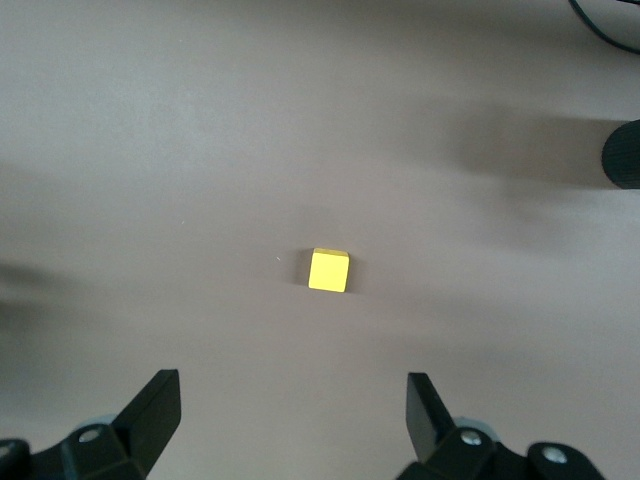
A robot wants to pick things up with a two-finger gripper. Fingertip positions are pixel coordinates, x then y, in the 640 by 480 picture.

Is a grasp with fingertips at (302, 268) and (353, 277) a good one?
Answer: Yes

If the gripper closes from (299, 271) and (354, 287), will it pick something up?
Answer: Yes

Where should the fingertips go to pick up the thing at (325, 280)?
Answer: [[304, 264], [353, 270]]

